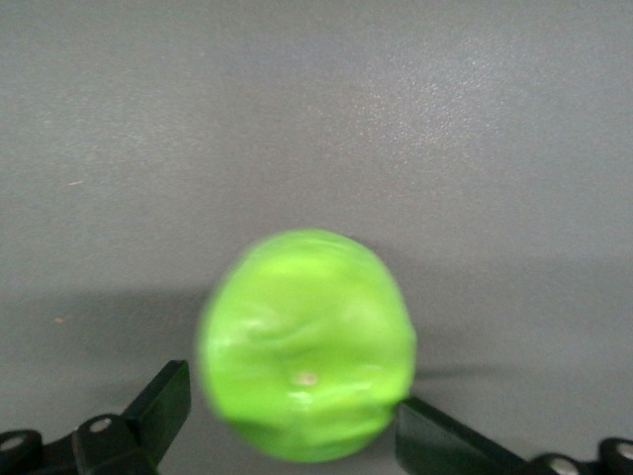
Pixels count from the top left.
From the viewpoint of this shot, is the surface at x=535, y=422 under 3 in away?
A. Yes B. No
B
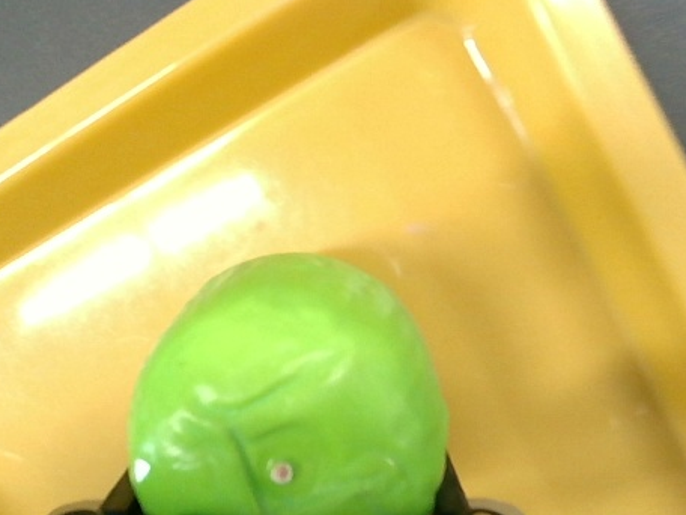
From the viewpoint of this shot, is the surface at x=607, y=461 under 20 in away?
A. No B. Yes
B
